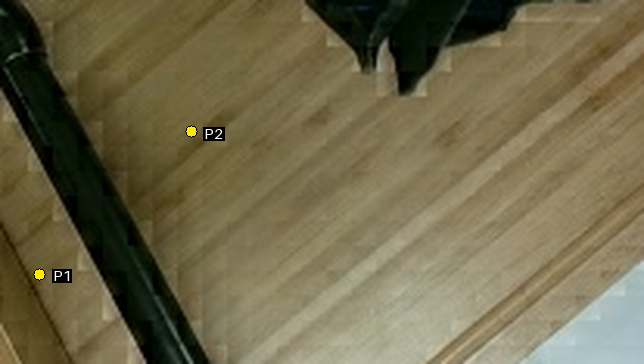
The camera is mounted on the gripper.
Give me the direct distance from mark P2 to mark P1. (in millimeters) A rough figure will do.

97

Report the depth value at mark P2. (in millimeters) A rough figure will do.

445

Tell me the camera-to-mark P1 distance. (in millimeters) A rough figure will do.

429

